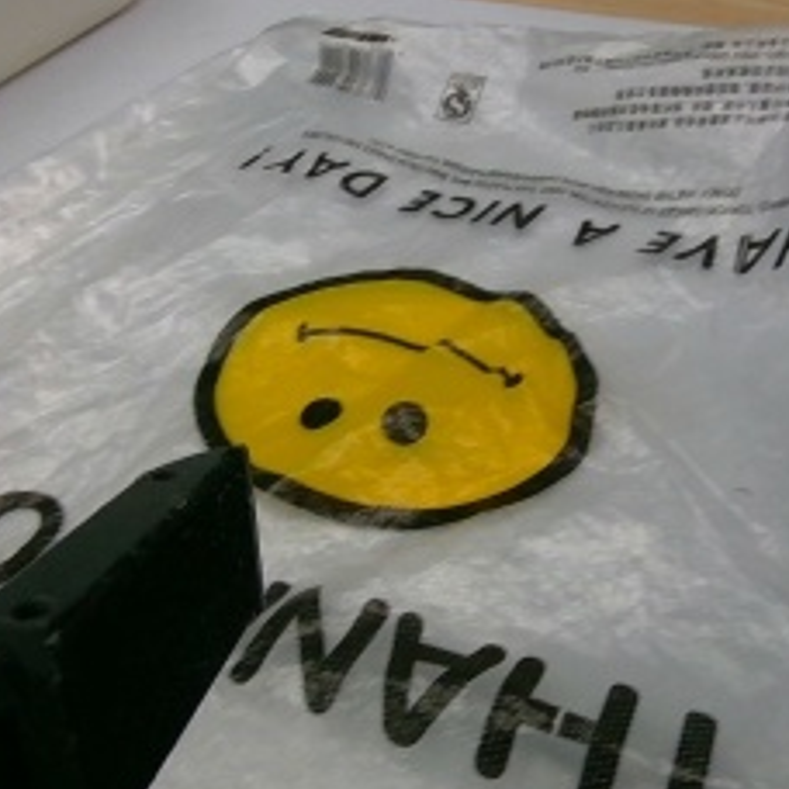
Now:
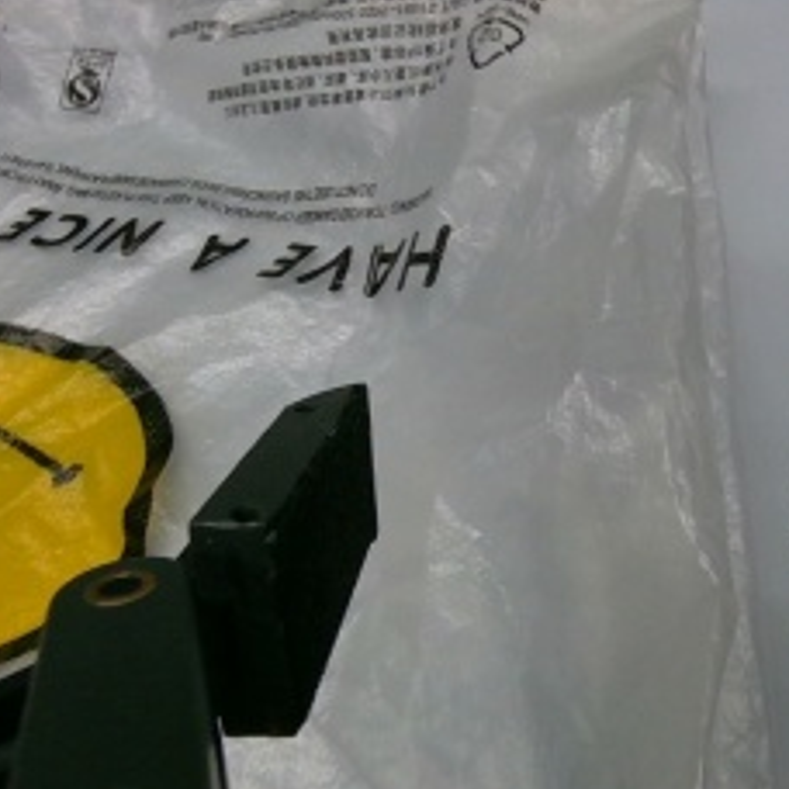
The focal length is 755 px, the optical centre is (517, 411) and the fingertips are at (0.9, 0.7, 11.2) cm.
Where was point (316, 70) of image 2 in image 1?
[685, 98]
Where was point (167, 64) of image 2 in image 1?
[534, 88]
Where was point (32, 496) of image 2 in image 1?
[484, 393]
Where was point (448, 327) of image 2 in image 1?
out of view
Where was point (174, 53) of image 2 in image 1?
[544, 81]
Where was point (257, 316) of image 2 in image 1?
[641, 281]
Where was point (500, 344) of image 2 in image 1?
out of view
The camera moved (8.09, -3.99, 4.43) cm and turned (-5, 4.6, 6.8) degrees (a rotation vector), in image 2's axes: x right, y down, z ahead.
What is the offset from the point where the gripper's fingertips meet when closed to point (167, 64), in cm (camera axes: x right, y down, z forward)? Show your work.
Same point in image 1: (534, 88)
Lens distortion: small
Corrected for the turn = (534, 88) rotated by (5, -4.6, -6.8) degrees = (429, 10)
Parallax in x = 429 - 167 = 262 px
Pixels from centre = 429 - 517 = -88 px
Depth = (focal length * move right - pixels from centre * move ahead) / parallax = (755 * 8.09 - (-88) * 4.43) / 262 = (6107.95 - (-389.84)) / 262 = 6497.79 / 262 = 24.8 cm
Right of the camera = (x - centre x) * depth / focal length = (167 - 517) * 24.8 / 755 = -11.5 cm
Down from the camera = (y - centre y) * depth / focal length = (64 - 411) * 24.8 / 755 = -11.4 cm
From the fingertips = (right, down, depth) - fingertips = (-11.5, -11.4, 24.8) - (0.9, 0.7, 11.2) = (-12.4, -12.1, 13.6) cm
If I closed now, would that point be between the fingertips? no
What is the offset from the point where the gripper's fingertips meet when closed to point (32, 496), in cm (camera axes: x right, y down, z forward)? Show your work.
Same point in image 1: (484, 393)
Lens distortion: small
Corrected for the turn = (484, 393) rotated by (5, -4.6, -6.8) degrees = (417, 334)
Parallax in x = 417 - 32 = 385 px
Pixels from centre = 417 - 517 = -100 px
Depth = (focal length * move right - pixels from centre * move ahead) / parallax = (755 * 8.09 - (-100) * 4.43) / 385 = (6107.95 - (-443)) / 385 = 6550.95 / 385 = 17.0 cm
Right of the camera = (x - centre x) * depth / focal length = (32 - 517) * 17.0 / 755 = -10.9 cm
Down from the camera = (y - centre y) * depth / focal length = (496 - 411) * 17.0 / 755 = 1.9 cm
From the fingertips = (right, down, depth) - fingertips = (-10.9, 1.9, 17.0) - (0.9, 0.7, 11.2) = (-11.8, 1.2, 5.8) cm
If I closed now, would that point be between the fingertips? no
